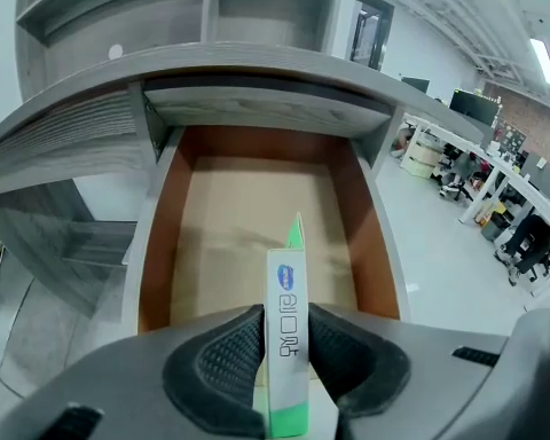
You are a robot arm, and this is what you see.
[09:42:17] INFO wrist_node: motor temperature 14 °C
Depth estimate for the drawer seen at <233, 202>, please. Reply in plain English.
From where the picture was taken, the drawer seen at <233, 202> is about 18.8 cm away.
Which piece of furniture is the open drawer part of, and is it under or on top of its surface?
Under the grey wooden desktop
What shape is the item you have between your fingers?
A thin rectangular box
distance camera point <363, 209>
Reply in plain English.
Point <363, 209> lies at roughly 15.3 cm from the camera.
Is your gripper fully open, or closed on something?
Closed on something
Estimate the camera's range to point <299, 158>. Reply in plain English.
The distance from the camera to point <299, 158> is 22.7 cm.
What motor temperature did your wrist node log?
14 °C
